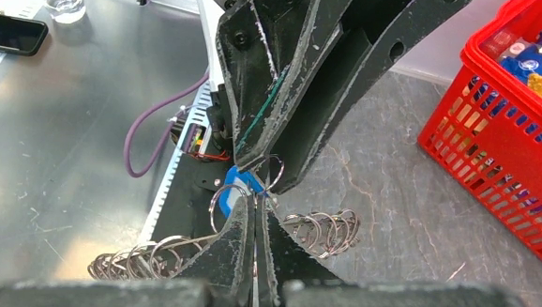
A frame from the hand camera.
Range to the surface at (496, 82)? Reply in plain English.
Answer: The camera sees the surface at (496, 82) at a depth of 0.503m.
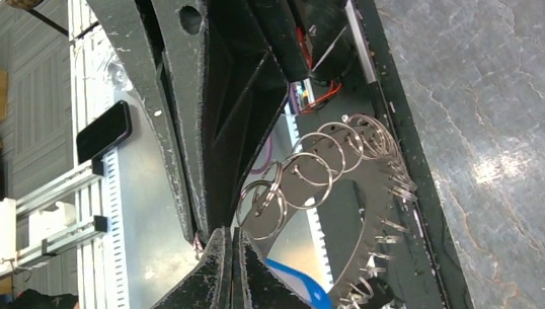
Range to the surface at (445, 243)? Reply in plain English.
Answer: The camera sees the surface at (445, 243) at a depth of 0.485m.
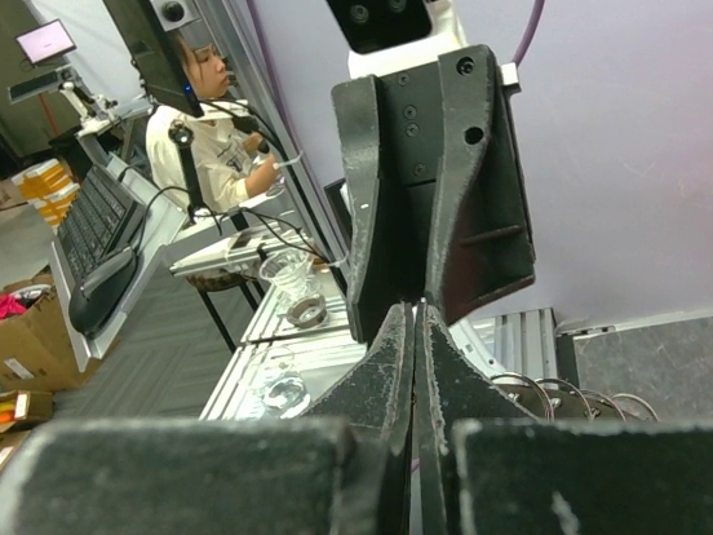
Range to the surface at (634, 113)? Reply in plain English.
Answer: The camera sees the surface at (634, 113) at a depth of 0.667m.
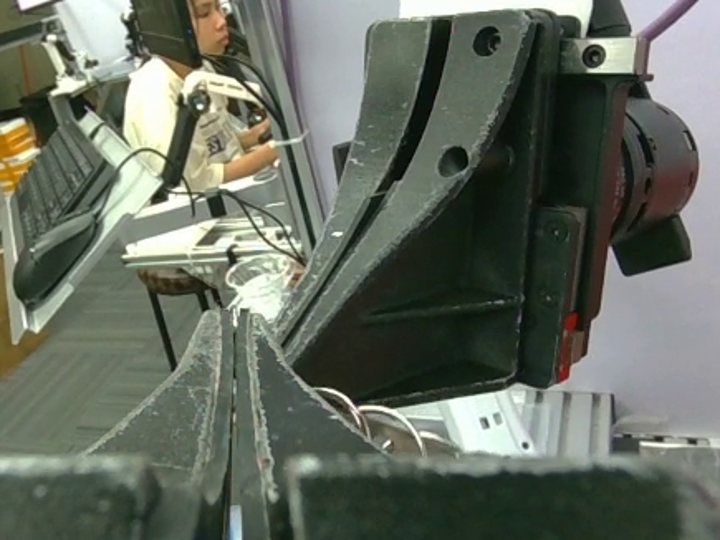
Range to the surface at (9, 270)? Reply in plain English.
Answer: The camera sees the surface at (9, 270) at a depth of 0.695m.
